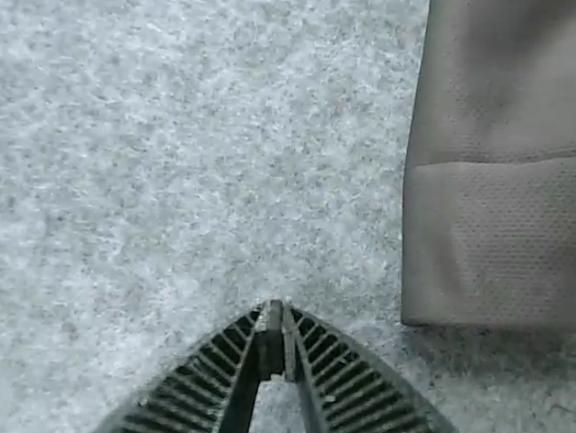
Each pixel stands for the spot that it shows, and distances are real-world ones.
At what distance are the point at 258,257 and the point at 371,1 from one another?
8.5 centimetres

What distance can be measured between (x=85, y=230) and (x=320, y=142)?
0.072 meters

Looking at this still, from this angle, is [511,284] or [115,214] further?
[115,214]

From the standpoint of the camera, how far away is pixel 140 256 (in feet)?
0.466

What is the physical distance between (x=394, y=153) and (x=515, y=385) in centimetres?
7.4

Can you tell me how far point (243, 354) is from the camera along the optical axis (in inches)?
4.21

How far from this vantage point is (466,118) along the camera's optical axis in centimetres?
13.6

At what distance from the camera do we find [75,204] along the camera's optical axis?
14.4 centimetres

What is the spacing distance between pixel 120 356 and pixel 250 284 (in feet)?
0.132

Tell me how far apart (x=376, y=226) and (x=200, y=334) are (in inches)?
2.30

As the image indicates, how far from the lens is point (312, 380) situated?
0.096 m

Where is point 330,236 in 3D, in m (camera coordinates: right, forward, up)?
(0.012, 0.144, -0.006)

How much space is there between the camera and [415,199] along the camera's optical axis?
0.445ft

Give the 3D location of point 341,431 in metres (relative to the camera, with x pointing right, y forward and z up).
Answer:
(0.009, 0.083, -0.036)

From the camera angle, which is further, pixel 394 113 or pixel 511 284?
pixel 394 113

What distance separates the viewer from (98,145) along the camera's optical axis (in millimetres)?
147

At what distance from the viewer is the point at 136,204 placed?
0.144 metres

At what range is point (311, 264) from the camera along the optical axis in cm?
14.2

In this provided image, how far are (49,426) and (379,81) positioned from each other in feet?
0.439

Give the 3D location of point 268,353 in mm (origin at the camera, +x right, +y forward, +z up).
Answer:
(-5, 115, -32)
